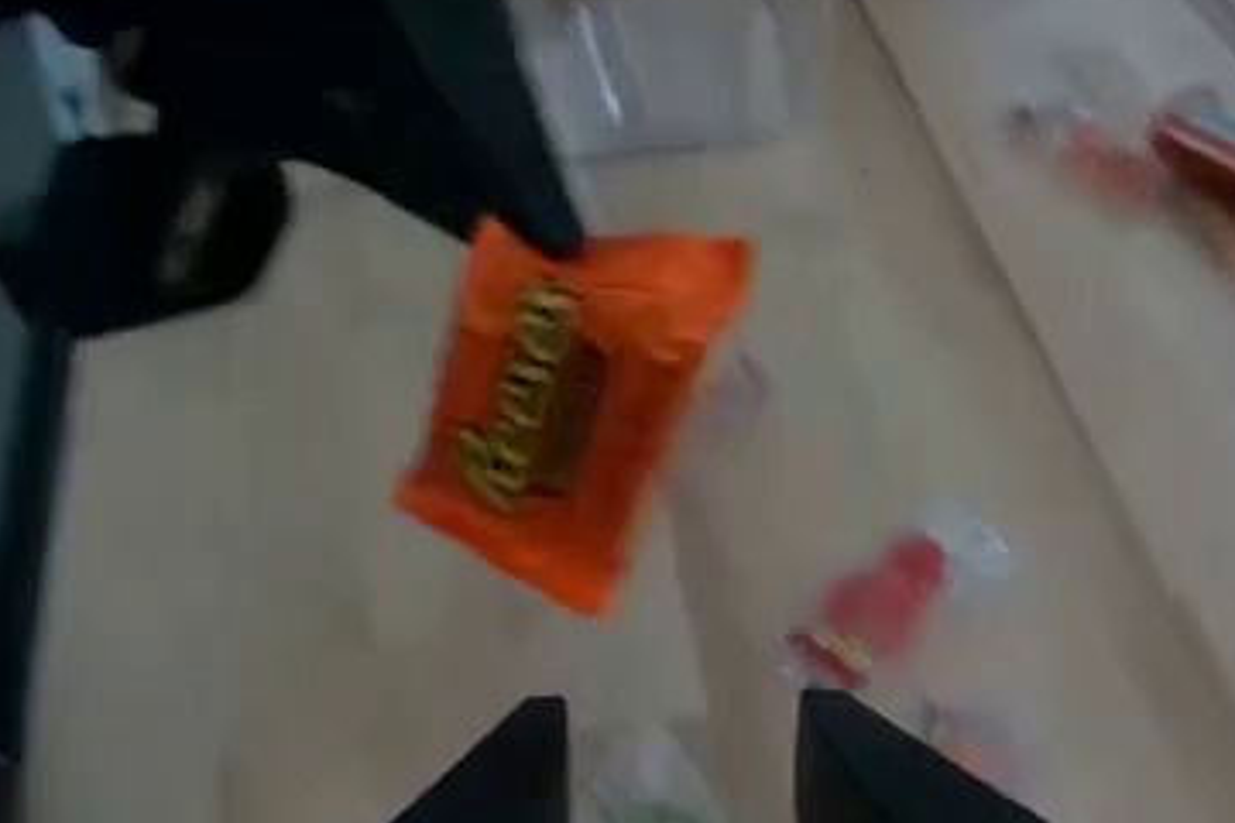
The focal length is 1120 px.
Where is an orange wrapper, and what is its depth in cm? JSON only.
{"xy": [584, 334], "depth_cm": 19.2}
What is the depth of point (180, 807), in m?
0.31
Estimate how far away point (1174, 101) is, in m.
0.45
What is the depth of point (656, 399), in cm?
19.0
